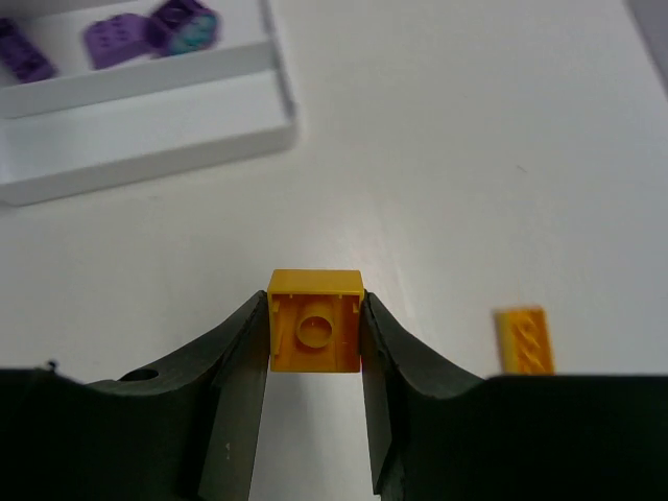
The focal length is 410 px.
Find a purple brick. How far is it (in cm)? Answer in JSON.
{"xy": [184, 26], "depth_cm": 34.0}
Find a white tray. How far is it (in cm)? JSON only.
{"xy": [212, 106], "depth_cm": 37.4}
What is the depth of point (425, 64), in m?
0.392
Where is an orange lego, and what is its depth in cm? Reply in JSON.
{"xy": [314, 303], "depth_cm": 13.3}
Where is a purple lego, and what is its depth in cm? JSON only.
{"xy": [22, 57], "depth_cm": 35.5}
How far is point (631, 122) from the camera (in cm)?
38.6
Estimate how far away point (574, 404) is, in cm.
3.3
